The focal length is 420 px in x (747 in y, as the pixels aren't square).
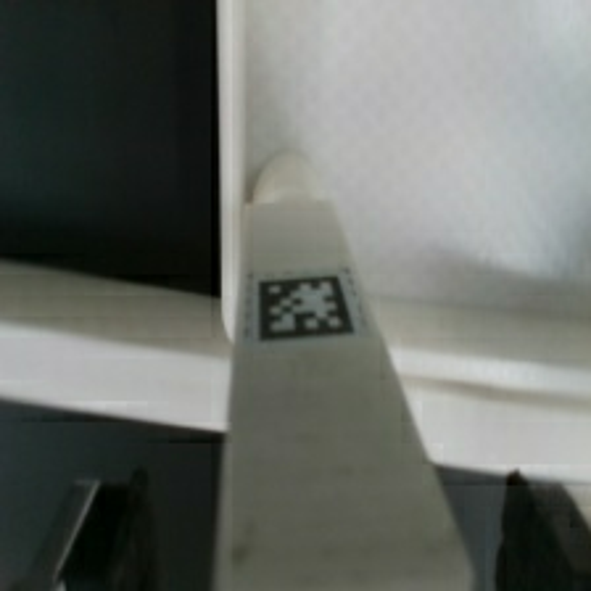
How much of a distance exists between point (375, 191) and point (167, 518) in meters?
0.15

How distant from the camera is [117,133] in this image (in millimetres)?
174

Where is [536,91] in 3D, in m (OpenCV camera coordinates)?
(0.098, -0.047, 0.174)

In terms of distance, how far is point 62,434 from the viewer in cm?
21.1

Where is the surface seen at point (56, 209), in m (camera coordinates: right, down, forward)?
(-0.105, -0.020, 0.181)

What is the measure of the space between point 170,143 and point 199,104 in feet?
0.05

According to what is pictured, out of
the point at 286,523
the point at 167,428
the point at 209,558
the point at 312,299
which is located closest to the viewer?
the point at 286,523

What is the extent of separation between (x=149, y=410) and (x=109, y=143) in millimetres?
65

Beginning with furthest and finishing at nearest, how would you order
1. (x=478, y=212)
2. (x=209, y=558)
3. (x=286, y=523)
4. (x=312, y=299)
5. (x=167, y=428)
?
(x=209, y=558) > (x=167, y=428) > (x=478, y=212) > (x=312, y=299) > (x=286, y=523)

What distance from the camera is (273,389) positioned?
0.08 m

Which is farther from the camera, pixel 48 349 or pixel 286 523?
pixel 48 349

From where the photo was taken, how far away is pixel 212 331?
0.18 m

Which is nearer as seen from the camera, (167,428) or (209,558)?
(167,428)

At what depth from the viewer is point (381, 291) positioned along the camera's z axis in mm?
195

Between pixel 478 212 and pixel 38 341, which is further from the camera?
pixel 478 212

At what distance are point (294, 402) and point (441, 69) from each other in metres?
0.13

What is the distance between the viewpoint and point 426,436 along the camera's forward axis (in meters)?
0.18

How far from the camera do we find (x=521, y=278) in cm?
19.5

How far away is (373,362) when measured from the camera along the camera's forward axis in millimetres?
87

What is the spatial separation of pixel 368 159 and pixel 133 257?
107 millimetres

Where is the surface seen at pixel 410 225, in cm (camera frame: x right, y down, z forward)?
(5.0, -1.6, 18.7)

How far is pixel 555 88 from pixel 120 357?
188 mm

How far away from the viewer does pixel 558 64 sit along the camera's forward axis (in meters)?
0.17
